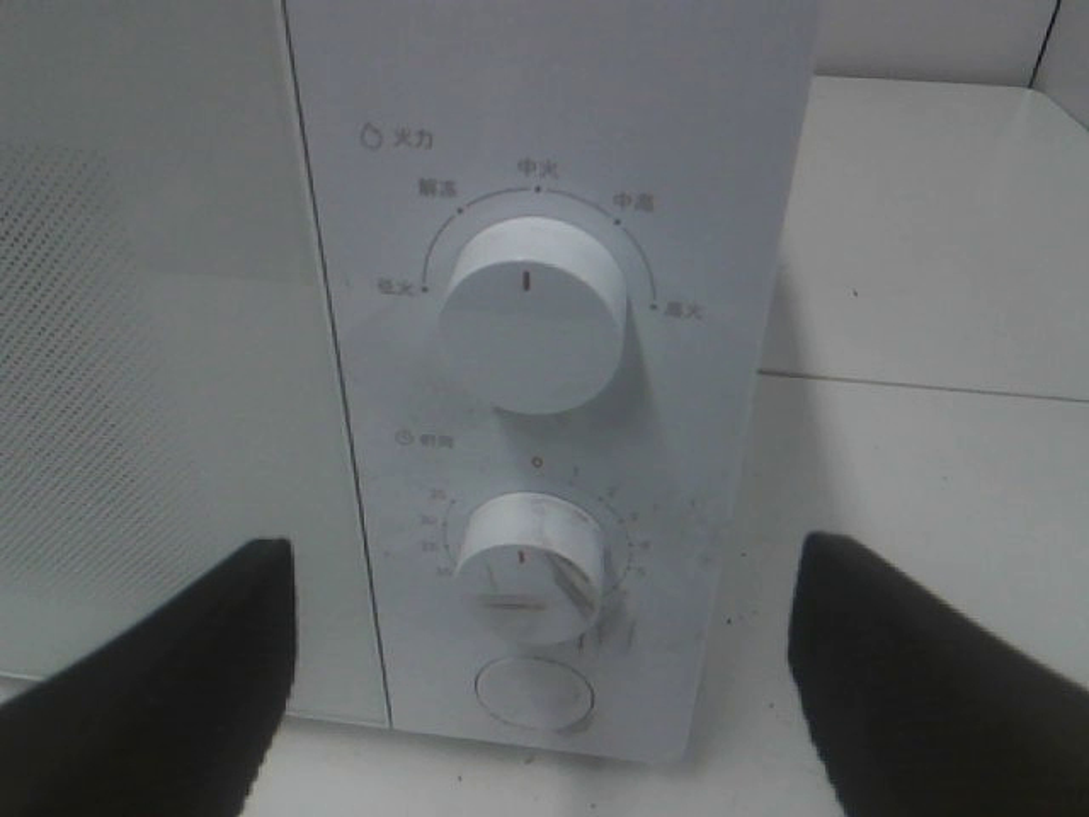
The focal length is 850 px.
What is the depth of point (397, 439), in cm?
20.5
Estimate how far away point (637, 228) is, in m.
0.17
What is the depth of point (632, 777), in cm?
28.3
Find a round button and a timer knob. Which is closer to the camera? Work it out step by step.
Round button: pixel (533, 691), depth ≈ 25.3 cm
Timer knob: pixel (533, 572), depth ≈ 20.0 cm
Comparison: 20.0 < 25.3
Closer: timer knob
